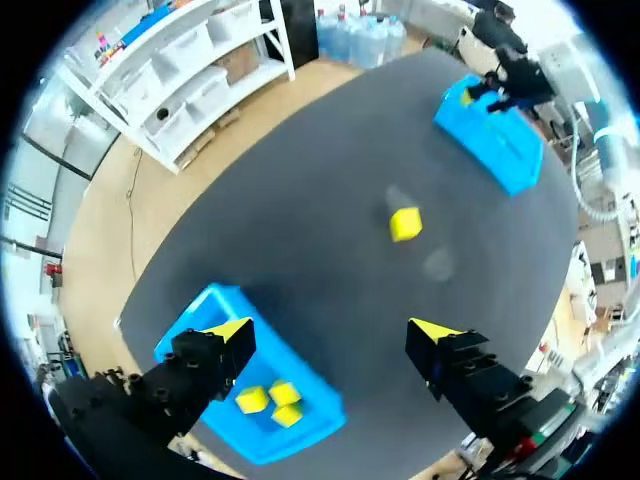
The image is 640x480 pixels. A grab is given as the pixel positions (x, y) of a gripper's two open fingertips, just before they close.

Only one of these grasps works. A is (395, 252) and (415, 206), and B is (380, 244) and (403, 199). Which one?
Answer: A

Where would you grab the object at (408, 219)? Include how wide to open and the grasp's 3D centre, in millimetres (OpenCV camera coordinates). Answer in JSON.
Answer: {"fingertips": [[399, 246], [405, 208]], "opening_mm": 58, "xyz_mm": [102, -25, 281]}

